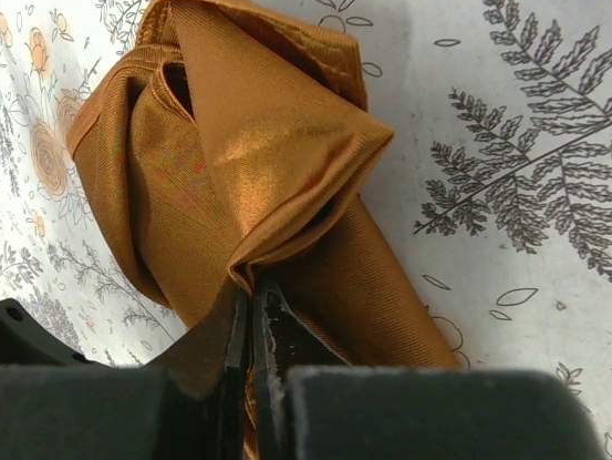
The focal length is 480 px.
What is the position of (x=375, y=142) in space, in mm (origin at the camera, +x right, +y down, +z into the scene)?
(15, -19, 106)

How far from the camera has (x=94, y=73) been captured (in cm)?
18.7

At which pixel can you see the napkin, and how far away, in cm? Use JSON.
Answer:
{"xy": [246, 165], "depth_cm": 11.9}

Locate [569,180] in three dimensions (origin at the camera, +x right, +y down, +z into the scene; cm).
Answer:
(5.0, -1.0, 9.7)

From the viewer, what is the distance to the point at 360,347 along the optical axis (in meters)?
0.13

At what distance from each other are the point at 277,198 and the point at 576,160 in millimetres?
62

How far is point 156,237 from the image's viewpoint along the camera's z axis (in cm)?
16.1

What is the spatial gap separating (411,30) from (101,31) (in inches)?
5.00

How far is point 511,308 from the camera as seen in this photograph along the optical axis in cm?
11.1

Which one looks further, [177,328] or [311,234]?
[177,328]

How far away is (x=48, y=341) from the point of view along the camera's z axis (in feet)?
0.59

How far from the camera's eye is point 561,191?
9.8 centimetres

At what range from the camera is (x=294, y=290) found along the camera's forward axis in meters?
0.14

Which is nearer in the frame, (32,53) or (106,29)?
(106,29)

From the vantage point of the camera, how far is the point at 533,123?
9.7 cm

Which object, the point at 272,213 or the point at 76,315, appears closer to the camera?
the point at 272,213

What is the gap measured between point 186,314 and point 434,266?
88 mm

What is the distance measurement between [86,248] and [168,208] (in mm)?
107
